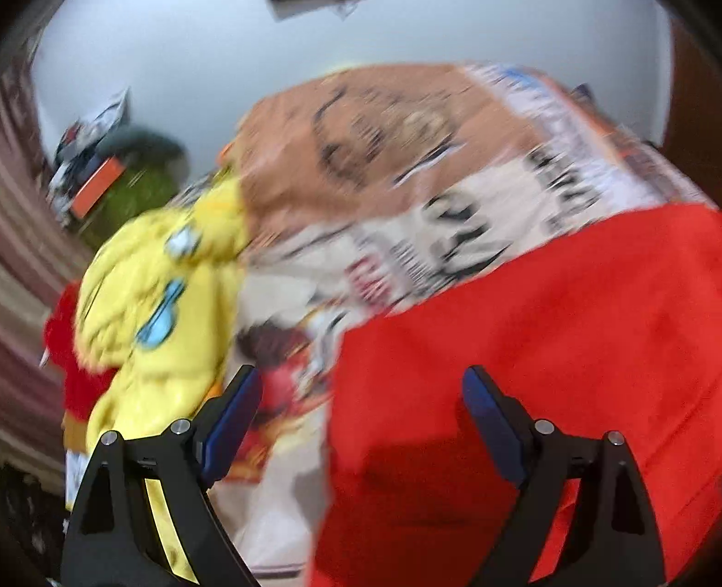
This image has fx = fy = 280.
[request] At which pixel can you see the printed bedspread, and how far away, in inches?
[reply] 385,181, 14 in
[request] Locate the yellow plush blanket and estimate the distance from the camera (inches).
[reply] 150,319, 8 in
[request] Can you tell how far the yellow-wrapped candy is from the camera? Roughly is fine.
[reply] I don't see the yellow-wrapped candy anywhere in the frame.
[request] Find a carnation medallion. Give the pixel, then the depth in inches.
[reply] I don't see any carnation medallion in this image.
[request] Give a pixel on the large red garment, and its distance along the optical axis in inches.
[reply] 522,356, 6 in
